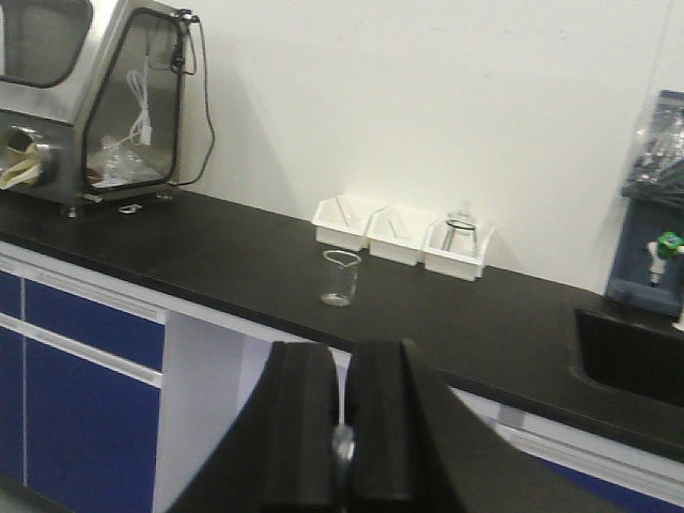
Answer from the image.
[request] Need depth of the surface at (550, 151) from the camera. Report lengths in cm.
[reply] Roughly 139.9 cm from the viewpoint.
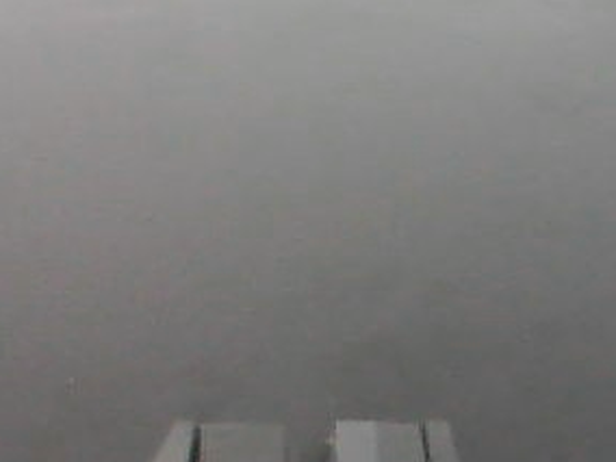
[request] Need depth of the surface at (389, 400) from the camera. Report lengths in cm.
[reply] Roughly 29.5 cm from the viewpoint.
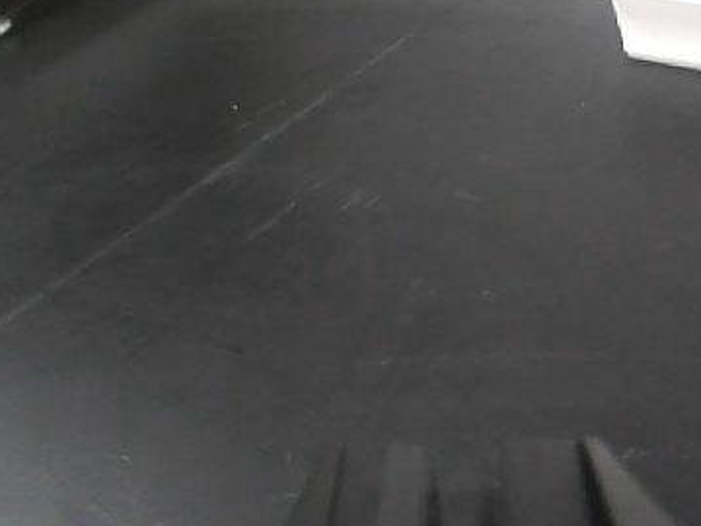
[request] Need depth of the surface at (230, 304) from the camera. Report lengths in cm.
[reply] Roughly 43.6 cm from the viewpoint.
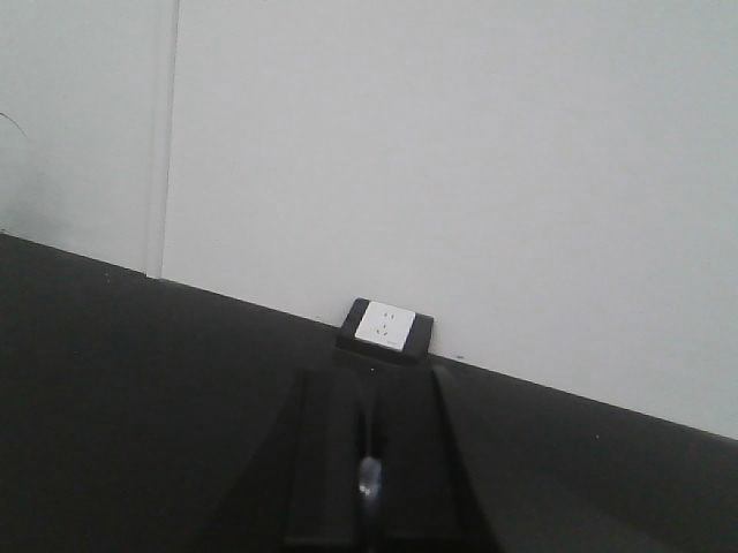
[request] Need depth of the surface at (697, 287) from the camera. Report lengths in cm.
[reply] Roughly 87.1 cm from the viewpoint.
